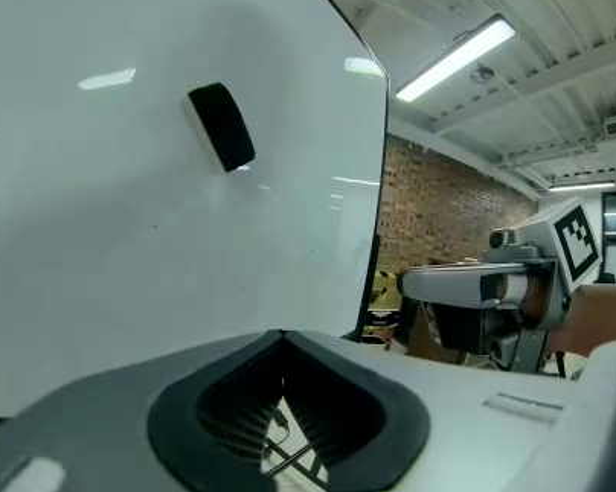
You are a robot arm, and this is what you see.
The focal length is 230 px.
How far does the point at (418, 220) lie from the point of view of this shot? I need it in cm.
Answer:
318.8 cm
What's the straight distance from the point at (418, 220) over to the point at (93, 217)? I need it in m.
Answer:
3.532 m
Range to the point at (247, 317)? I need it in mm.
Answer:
379 mm
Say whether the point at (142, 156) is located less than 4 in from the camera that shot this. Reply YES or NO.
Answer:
NO
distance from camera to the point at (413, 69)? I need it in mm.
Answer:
1919 mm
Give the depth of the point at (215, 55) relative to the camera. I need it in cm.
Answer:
24.6 cm
